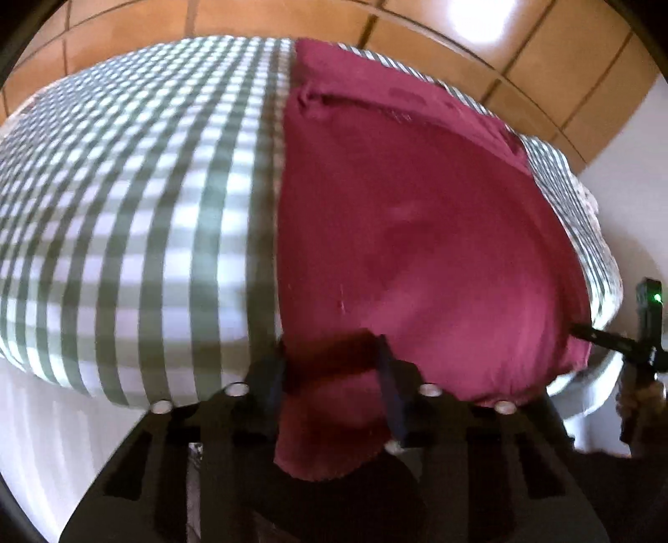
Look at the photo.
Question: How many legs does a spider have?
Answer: A spider has eight legs.

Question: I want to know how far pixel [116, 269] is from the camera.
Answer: Approximately 104 millimetres

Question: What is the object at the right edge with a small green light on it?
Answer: A black handheld device

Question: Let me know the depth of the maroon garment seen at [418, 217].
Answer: Approximately 165 millimetres

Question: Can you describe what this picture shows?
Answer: A piece of cloth is spread on a patterned cover, with black gripper jaws at the bottom and another dark device at the right.

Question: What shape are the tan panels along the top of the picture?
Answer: They are roughly rectangular.

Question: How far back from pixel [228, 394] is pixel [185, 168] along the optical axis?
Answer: Approximately 72 millimetres

